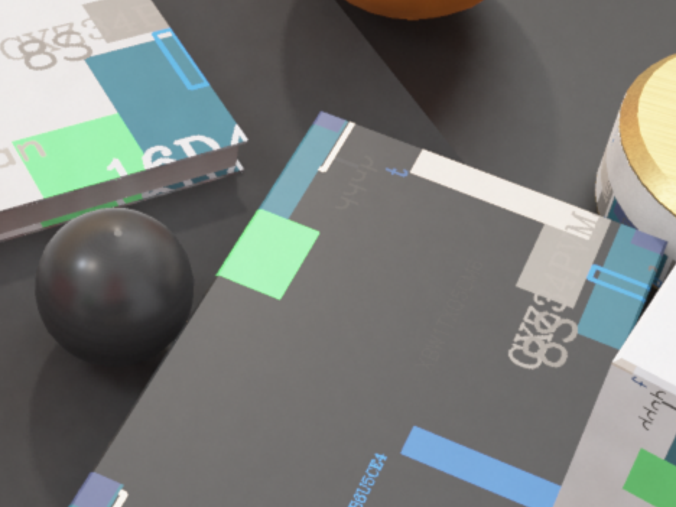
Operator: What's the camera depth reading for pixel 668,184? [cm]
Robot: 46.4 cm
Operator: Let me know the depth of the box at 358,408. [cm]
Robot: 41.2 cm
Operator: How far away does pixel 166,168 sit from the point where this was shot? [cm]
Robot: 47.8 cm
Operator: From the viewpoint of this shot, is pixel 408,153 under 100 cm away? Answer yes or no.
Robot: Yes
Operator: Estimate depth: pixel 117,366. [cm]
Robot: 42.7 cm
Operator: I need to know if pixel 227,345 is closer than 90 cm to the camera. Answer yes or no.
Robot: Yes
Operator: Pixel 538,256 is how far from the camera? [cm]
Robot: 45.4 cm
